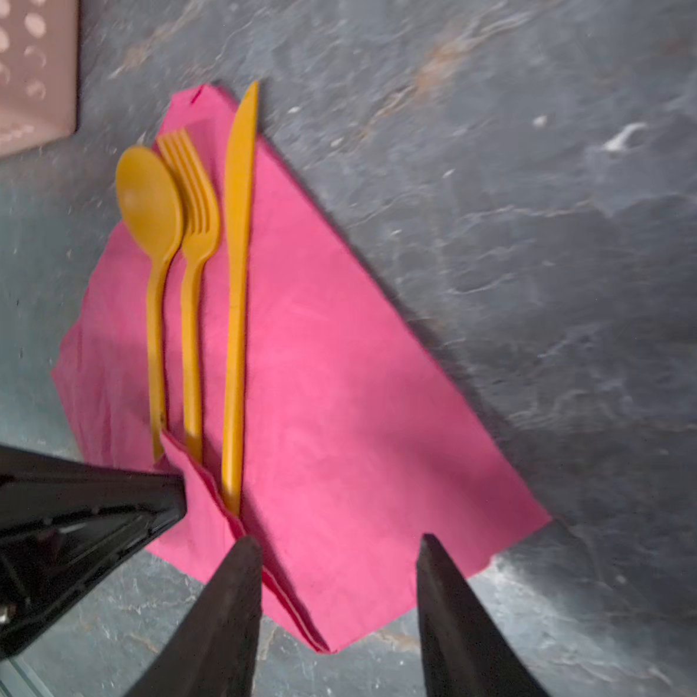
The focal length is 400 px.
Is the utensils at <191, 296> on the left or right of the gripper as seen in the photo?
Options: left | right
left

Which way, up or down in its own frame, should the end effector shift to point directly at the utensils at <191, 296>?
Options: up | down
up

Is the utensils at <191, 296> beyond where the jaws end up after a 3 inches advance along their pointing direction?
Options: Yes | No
Yes

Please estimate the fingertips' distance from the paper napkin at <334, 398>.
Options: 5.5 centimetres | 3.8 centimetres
5.5 centimetres

